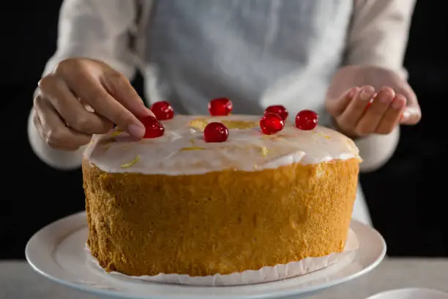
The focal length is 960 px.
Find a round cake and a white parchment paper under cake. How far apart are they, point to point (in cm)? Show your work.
Round cake: pixel (217, 196), depth ≈ 77.4 cm
White parchment paper under cake: pixel (248, 275), depth ≈ 78.3 cm
Offset across the image ≈ 7.0 cm
Depth offset = 78.3 - 77.4 = 0.9 cm
Total distance = sqrt(offset across the image^2 + depth offset^2) = sqrt(7.0^2 + 0.9^2) = 7.1 cm
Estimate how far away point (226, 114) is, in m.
0.935
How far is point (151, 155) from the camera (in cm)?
77.7
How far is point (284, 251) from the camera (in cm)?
80.1
